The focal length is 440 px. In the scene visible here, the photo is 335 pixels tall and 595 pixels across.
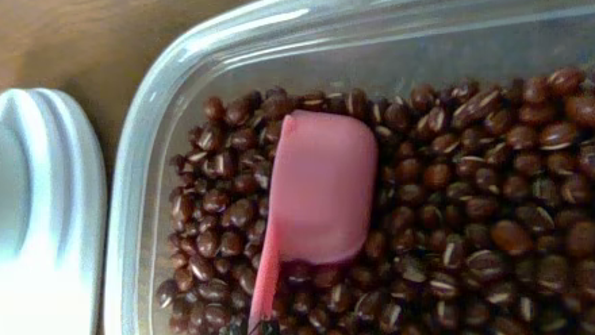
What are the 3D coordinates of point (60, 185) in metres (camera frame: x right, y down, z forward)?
(-0.135, 0.010, 0.240)

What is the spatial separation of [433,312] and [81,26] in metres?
0.310

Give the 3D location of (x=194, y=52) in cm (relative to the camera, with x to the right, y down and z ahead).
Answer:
(-2.8, -3.1, 11.9)

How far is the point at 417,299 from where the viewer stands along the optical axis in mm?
101

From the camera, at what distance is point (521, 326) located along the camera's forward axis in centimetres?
9.1

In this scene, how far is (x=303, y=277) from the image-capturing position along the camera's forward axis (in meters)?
0.110

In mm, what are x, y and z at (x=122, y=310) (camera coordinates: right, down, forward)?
(-51, 41, 122)

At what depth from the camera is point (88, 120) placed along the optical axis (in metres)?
0.290

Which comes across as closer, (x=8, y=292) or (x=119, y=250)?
(x=119, y=250)

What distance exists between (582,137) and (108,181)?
0.251 metres

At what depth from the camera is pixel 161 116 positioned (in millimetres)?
122

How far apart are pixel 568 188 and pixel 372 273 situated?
0.146 ft

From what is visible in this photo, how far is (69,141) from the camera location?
0.822 ft

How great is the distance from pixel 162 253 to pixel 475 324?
8.4cm

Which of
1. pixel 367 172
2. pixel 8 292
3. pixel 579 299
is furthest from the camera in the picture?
pixel 8 292

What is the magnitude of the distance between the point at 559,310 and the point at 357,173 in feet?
0.162

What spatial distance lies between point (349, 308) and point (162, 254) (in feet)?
0.185

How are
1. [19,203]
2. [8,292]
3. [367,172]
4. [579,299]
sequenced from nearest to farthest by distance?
[579,299]
[367,172]
[19,203]
[8,292]

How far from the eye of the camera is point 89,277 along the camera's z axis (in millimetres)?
249

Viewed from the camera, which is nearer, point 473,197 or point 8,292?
point 473,197

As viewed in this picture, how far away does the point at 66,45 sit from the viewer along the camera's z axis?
32.0 centimetres

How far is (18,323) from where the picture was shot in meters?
0.286
